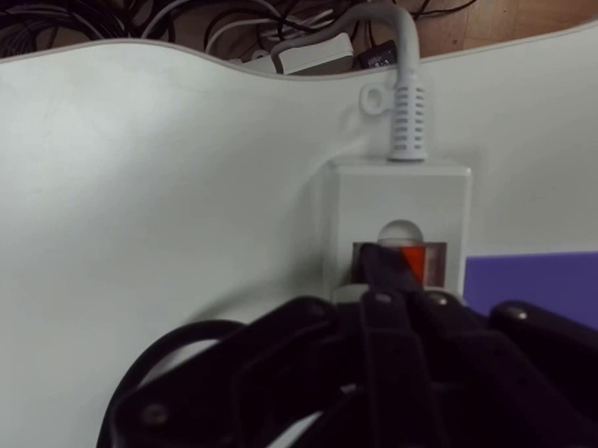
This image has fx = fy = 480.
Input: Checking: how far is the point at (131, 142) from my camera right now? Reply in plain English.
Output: The point at (131, 142) lies at roughly 7.6 in from the camera.
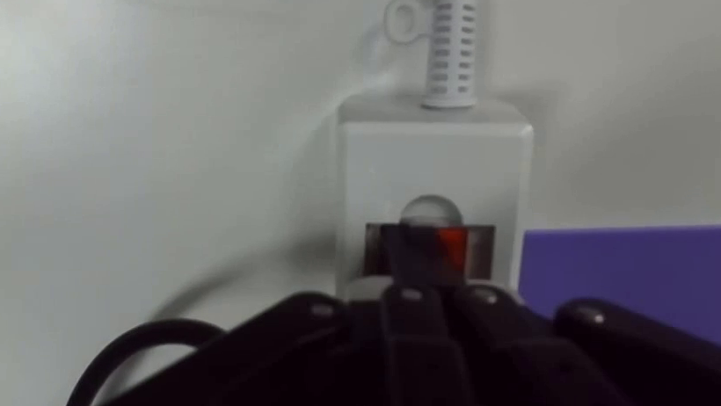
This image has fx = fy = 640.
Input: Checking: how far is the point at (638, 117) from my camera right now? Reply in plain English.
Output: The point at (638, 117) lies at roughly 8.1 in from the camera.
